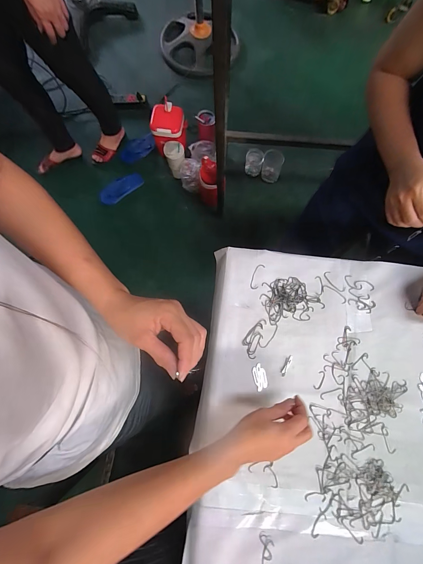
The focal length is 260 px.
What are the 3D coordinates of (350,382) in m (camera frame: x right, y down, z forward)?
(0.253, 0.183, 0.434)

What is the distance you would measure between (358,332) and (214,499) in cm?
38.0

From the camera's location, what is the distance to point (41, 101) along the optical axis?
48.78 inches

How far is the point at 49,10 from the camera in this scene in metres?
0.663

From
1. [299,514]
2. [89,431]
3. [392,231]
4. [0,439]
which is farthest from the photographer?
[392,231]

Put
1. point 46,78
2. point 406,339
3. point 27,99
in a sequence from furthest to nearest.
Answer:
point 46,78 → point 27,99 → point 406,339

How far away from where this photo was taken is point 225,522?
0.384 metres

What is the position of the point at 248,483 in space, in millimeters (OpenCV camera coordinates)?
(65, 337, 400)

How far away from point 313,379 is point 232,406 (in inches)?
6.01

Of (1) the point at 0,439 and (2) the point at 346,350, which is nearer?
(1) the point at 0,439

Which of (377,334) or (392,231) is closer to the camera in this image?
(377,334)

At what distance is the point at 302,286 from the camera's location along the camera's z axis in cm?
48.7

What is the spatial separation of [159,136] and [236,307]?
1.177m

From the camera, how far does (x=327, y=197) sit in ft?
2.279

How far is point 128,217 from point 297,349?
1.095 metres

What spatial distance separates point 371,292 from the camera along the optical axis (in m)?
0.477

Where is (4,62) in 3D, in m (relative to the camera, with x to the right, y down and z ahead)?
(-0.765, -0.814, 1.129)

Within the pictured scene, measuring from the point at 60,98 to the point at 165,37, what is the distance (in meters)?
0.670

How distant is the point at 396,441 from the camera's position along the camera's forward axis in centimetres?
40.3

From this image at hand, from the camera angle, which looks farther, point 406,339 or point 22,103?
point 22,103

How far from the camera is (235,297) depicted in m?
0.487

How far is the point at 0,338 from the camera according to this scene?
0.658 feet

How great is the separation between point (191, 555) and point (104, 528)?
243 millimetres
